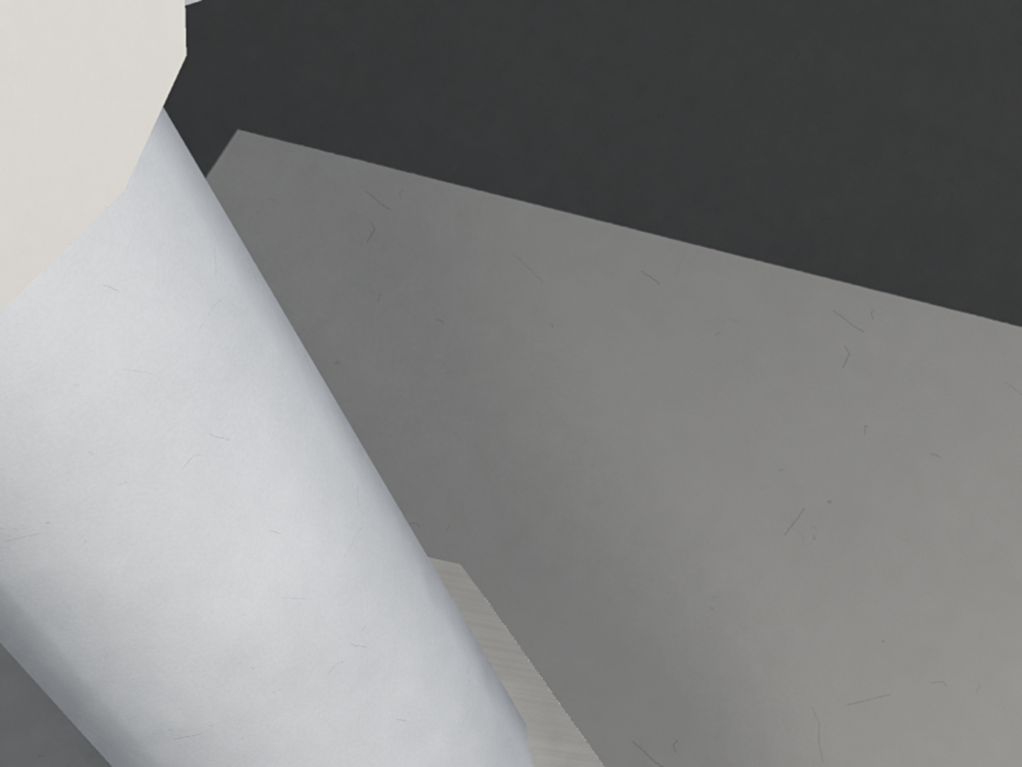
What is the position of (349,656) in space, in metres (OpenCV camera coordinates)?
(-0.033, 0.055, 0.538)

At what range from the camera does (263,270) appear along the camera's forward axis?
1.009 m

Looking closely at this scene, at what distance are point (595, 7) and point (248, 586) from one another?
4.926ft

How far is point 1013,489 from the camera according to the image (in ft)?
2.969

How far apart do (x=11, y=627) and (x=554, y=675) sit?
15.61 inches

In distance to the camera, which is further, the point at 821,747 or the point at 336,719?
the point at 821,747

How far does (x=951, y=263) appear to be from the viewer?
1.772 meters

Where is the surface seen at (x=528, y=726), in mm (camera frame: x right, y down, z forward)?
(4, 84, 657)

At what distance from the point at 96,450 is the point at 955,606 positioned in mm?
482

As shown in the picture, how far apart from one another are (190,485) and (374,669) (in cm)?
8.9

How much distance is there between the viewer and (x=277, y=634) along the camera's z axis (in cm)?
51.5

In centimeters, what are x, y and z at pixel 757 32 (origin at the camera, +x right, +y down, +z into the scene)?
(17.8, -25.4, 192.8)

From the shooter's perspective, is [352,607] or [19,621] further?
[352,607]

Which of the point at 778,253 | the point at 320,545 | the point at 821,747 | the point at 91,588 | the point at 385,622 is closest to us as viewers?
the point at 91,588

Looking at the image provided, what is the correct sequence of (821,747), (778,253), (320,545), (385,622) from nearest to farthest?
(320,545), (385,622), (821,747), (778,253)

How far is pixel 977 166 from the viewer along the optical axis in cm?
182.2

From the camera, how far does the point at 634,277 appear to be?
0.984 m

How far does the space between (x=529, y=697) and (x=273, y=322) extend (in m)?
0.202

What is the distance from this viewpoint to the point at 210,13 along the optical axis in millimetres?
2010

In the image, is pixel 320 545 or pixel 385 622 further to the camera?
pixel 385 622

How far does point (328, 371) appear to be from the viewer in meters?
0.974

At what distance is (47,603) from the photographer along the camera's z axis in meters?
0.487
